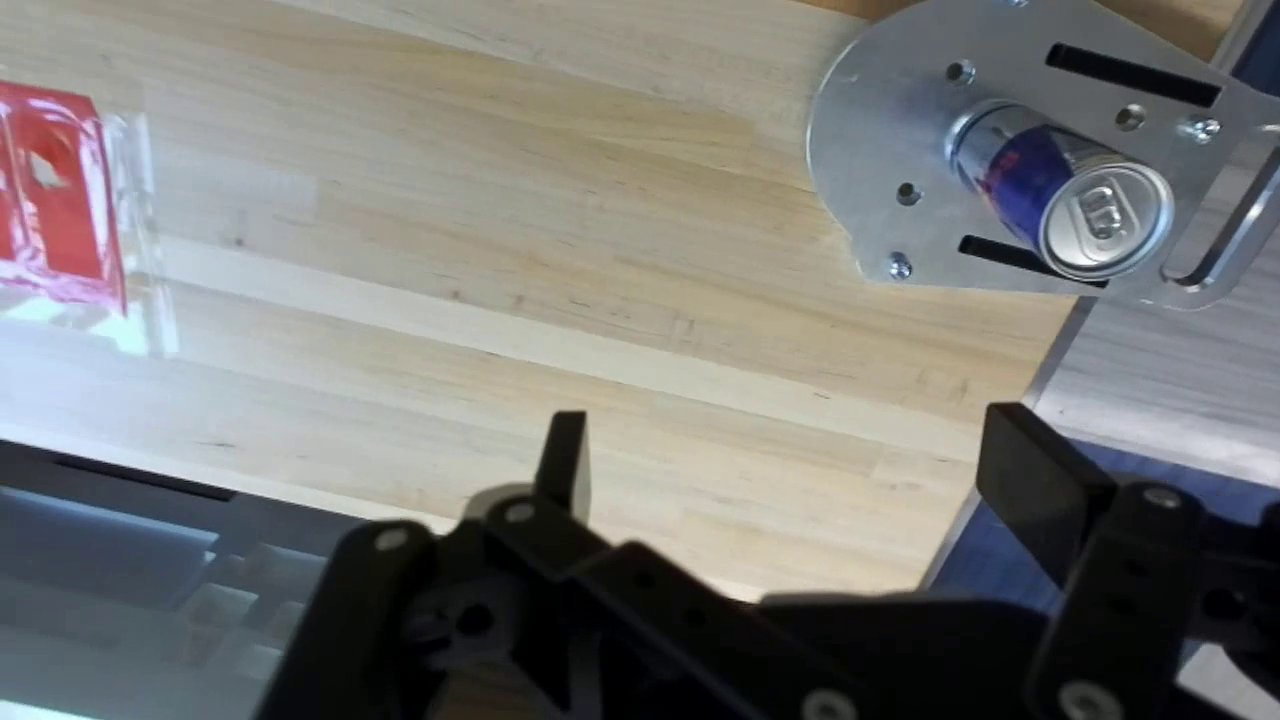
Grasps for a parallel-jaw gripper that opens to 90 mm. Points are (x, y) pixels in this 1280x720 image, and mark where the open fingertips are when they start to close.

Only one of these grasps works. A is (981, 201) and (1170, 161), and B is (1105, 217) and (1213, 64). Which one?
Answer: A

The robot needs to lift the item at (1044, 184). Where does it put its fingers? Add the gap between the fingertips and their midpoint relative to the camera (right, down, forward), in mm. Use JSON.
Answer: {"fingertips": [[1018, 270], [1133, 130]], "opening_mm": 76, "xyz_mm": [201, -74, 345]}

